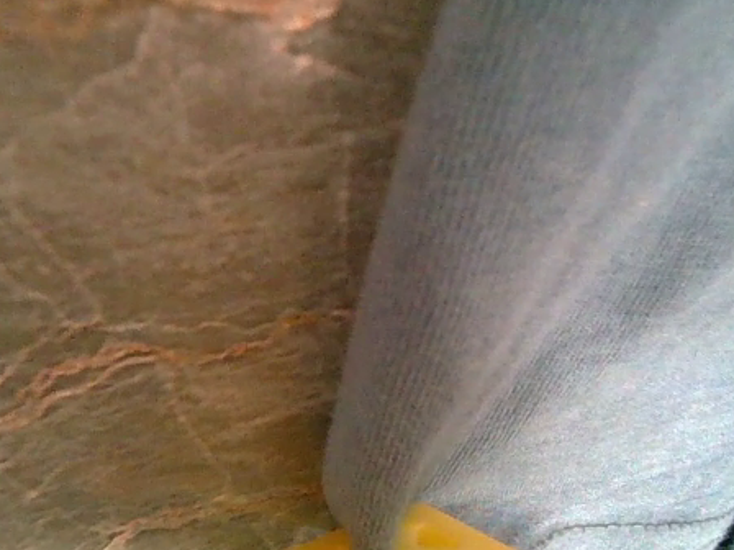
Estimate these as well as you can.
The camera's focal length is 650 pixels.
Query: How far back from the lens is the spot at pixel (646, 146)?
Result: 6.1 cm.
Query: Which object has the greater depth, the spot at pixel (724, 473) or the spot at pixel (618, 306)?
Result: The spot at pixel (724, 473).
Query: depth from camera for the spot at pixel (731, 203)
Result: 7.2 cm.
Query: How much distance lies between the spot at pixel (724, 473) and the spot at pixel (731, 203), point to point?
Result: 7.0 cm.
